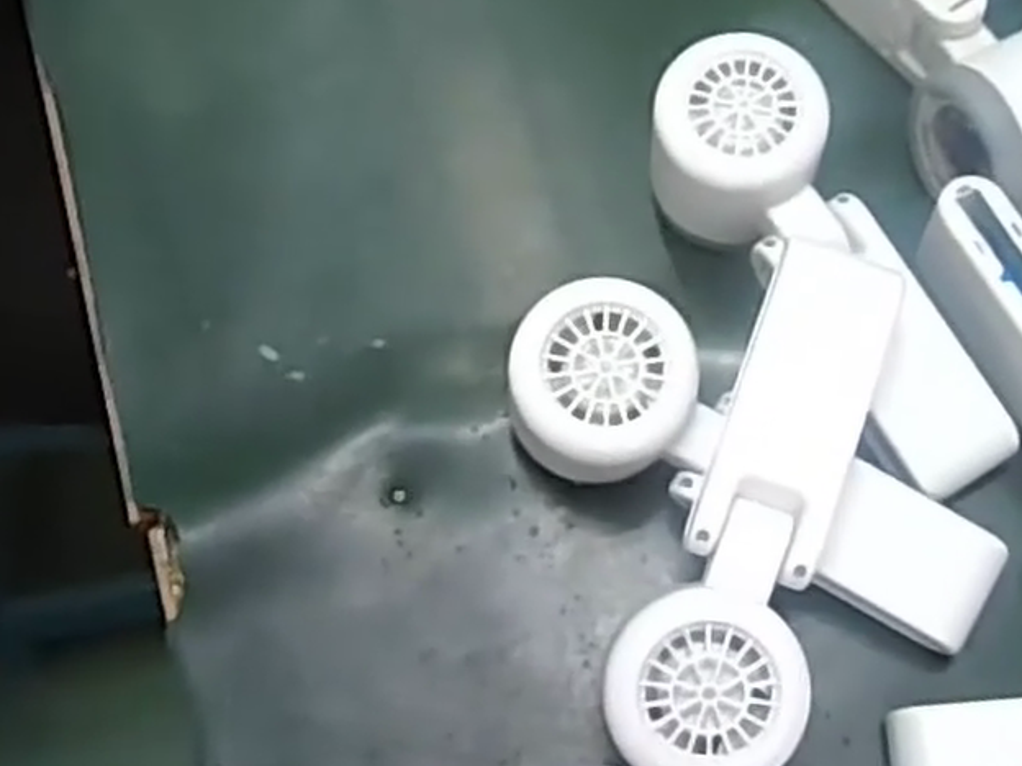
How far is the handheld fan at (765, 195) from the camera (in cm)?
41.0
